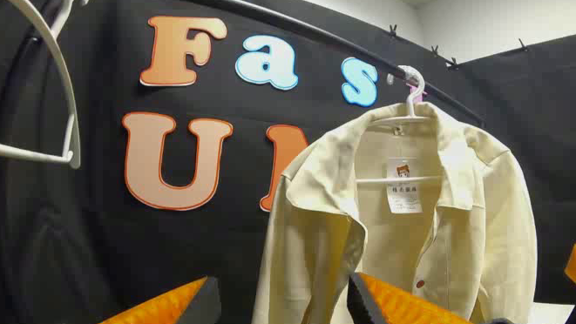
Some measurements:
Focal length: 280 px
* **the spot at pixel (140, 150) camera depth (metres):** 0.743
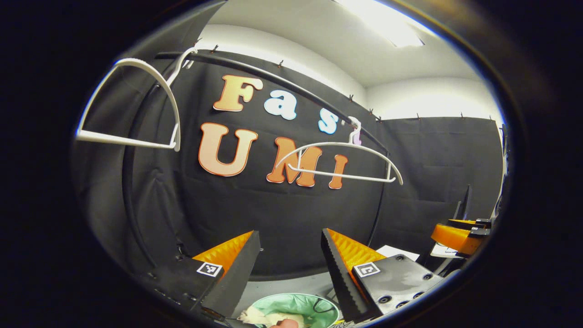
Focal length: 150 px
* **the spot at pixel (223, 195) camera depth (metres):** 0.739
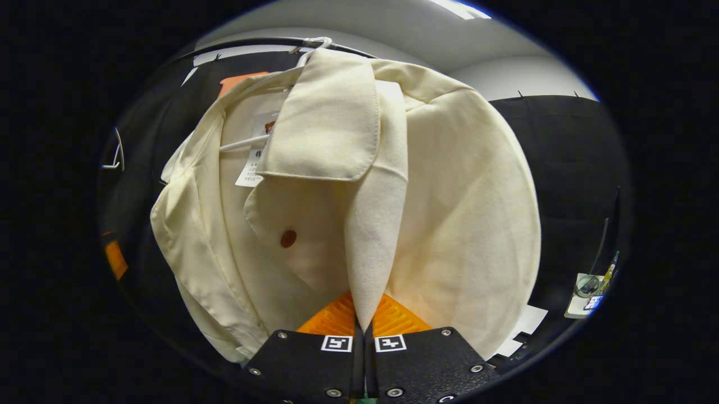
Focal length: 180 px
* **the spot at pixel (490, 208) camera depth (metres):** 0.094
